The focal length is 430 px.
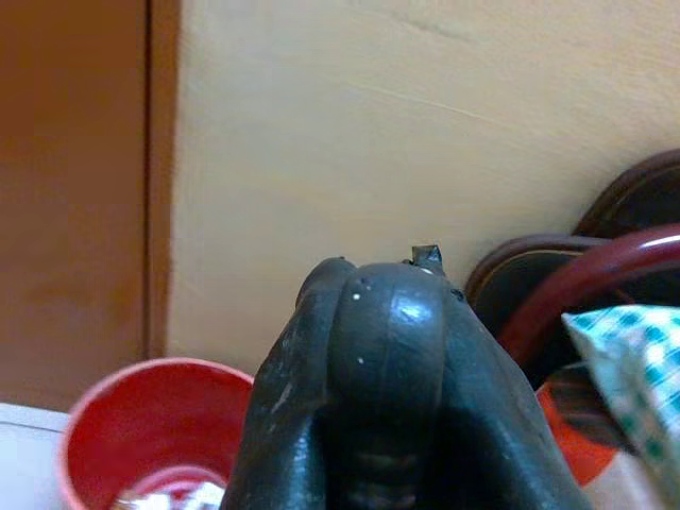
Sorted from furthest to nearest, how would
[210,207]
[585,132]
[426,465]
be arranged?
[210,207], [585,132], [426,465]

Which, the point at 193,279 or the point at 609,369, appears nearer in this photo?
the point at 609,369

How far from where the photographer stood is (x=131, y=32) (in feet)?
1.46

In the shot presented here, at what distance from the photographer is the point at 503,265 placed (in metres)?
0.52

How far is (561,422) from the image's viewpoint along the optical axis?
0.43 metres

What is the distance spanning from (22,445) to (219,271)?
1.790 ft

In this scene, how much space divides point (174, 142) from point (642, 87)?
51.9cm

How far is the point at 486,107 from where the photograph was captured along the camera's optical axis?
1.528ft

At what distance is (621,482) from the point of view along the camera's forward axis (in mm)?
371

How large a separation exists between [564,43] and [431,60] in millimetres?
131

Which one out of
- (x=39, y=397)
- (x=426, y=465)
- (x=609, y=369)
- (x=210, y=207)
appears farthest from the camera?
(x=39, y=397)

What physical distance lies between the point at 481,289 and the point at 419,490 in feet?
1.64

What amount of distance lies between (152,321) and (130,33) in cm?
42.2

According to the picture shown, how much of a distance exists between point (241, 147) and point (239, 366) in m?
0.39

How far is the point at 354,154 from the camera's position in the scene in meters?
0.50

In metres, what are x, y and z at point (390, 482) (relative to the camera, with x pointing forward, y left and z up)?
(0.060, -0.007, -0.033)

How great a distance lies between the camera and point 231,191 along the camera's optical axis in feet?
1.78

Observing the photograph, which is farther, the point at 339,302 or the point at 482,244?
the point at 482,244

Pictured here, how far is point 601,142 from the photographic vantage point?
1.584ft

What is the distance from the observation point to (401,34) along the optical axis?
16.91 inches

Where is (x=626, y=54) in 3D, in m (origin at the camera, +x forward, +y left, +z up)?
(0.434, -0.288, 0.195)

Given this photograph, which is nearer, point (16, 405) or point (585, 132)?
point (585, 132)

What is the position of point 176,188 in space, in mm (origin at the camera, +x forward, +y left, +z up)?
(547, 208, 75)
